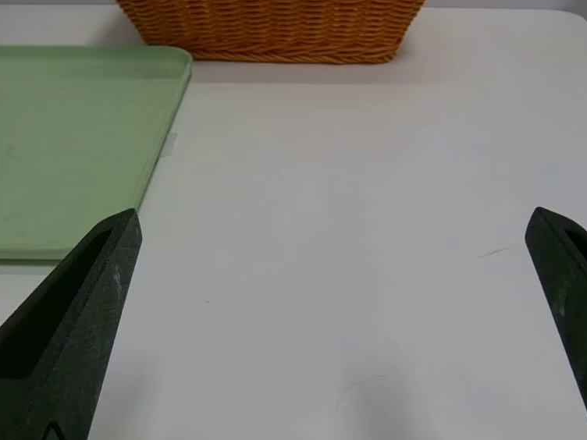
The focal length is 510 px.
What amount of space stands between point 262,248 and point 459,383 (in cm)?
11.9

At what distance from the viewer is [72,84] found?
0.419 meters

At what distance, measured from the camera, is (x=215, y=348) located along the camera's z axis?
8.76 inches

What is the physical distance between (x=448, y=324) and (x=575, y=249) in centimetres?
14.0

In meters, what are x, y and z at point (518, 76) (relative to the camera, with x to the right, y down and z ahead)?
(0.192, -0.122, 0.440)

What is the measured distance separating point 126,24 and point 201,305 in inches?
15.91

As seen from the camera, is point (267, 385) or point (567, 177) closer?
point (267, 385)

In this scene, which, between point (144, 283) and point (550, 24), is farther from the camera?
point (550, 24)

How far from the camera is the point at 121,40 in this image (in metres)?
0.501

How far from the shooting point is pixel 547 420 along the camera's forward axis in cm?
19.7

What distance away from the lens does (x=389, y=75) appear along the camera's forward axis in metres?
0.439

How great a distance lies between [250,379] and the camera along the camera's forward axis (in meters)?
0.210

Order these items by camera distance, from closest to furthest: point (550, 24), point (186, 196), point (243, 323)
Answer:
point (243, 323) → point (186, 196) → point (550, 24)

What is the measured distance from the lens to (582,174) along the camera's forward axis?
329 millimetres

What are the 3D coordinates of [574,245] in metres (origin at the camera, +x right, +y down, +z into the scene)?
(0.057, 0.005, 0.103)

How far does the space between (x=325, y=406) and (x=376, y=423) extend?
21 mm

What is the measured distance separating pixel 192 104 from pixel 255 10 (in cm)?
9.5

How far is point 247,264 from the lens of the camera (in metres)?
0.263

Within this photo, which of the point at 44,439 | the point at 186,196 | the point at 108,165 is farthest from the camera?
the point at 108,165

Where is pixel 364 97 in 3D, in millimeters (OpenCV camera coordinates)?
(56, -97, 408)

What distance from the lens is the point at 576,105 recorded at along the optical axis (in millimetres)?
401

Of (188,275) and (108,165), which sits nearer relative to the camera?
(188,275)

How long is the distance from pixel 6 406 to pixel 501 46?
523 mm
